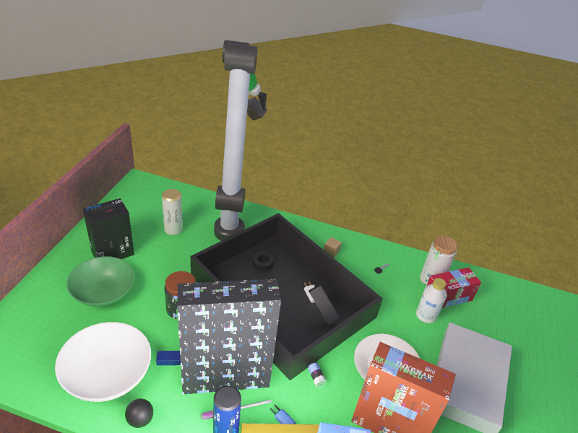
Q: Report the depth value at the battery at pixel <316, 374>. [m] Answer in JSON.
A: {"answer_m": 1.21}
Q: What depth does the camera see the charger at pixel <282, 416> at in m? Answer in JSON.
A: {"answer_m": 1.13}
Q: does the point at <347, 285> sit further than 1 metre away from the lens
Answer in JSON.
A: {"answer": true}
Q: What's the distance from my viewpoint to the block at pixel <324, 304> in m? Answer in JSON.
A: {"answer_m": 1.33}
